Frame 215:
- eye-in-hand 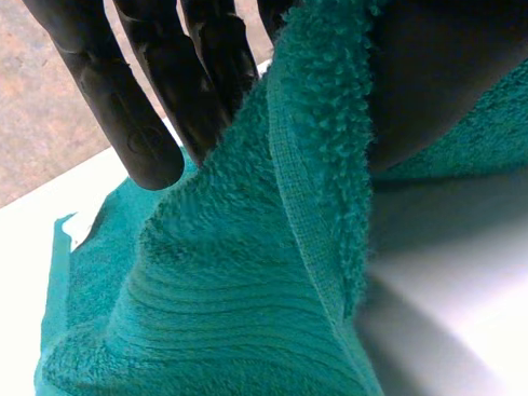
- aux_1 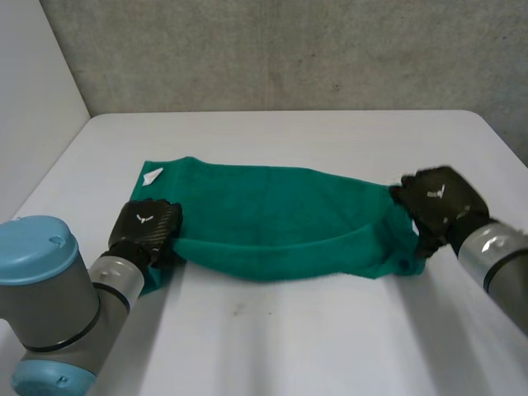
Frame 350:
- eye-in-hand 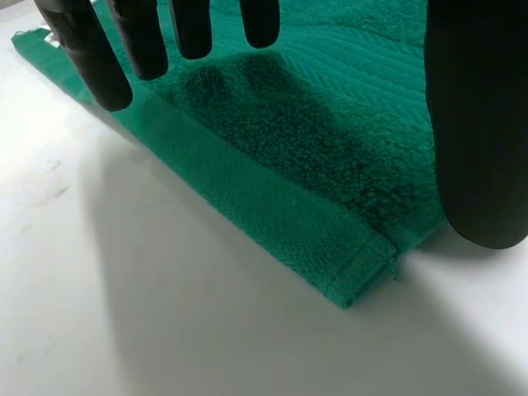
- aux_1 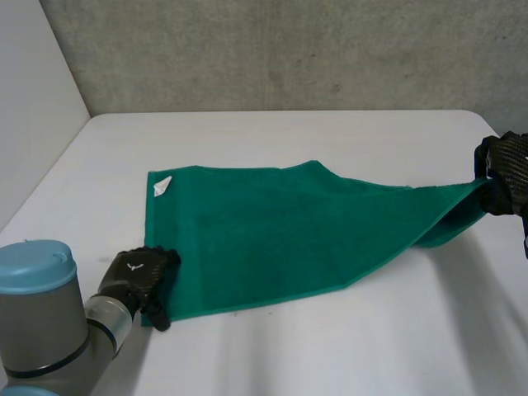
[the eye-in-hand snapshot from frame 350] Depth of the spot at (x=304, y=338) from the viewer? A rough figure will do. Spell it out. ten centimetres
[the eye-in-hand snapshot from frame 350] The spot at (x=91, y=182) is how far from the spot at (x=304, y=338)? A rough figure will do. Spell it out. eleven centimetres
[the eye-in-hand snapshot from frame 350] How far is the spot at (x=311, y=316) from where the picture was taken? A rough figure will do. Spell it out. eleven centimetres
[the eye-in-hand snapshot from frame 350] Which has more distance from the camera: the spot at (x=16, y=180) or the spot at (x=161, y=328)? the spot at (x=16, y=180)
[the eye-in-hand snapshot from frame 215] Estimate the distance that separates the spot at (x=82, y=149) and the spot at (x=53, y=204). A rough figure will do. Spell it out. thirteen centimetres
